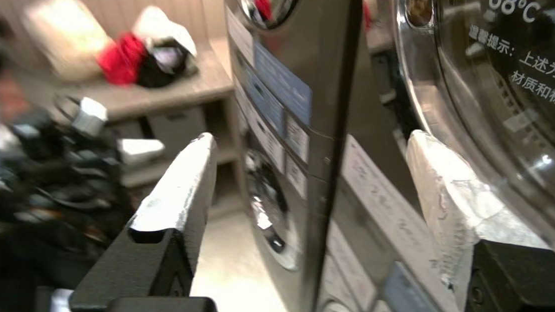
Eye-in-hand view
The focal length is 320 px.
**Question:** Would pixel (163, 54) be more than 0.53 m from the camera in this shot? Write 1 for yes and 0 for no.
**Answer:** 1

**Question:** How far off is pixel (165, 111) from whoever took this picture? Round it.
**Answer:** Close to 1.4 m.

**Question:** What is the distance between the camera and pixel (109, 103)? Round it.
**Answer:** Approximately 1.2 m.

**Question:** Give me the depth of pixel (336, 291). Round it.
**Answer:** Close to 0.8 m.

**Question:** Pixel (220, 72) is further than pixel (305, 278) by how much? Round it.
**Answer:** I'd say 0.4 m.

**Question:** how far away is pixel (284, 33) from the camera in this shot
Round it.
**Answer:** 0.7 m or so.

**Question:** Between pixel (305, 278) and pixel (109, 103), how far is it? Round it.
**Answer:** I'd say 0.9 m.

